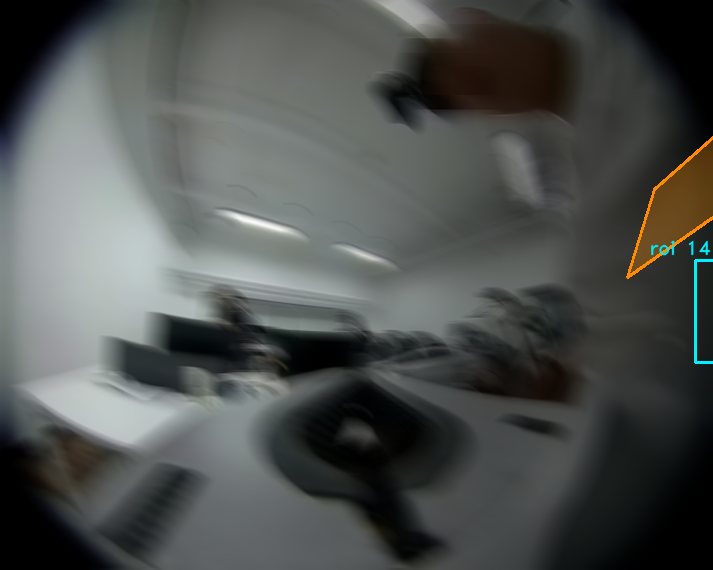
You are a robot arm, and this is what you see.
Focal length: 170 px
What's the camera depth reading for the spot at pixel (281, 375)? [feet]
Looks like 2.9ft.
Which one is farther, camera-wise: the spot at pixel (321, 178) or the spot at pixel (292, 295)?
The farther one is the spot at pixel (292, 295).
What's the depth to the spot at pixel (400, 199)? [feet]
Maybe 8.8ft.
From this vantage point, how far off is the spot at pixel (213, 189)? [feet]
Looks like 7.4ft.
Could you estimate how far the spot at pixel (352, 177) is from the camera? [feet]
The depth is 8.0ft.
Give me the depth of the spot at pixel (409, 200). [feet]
I'd say 8.9ft.
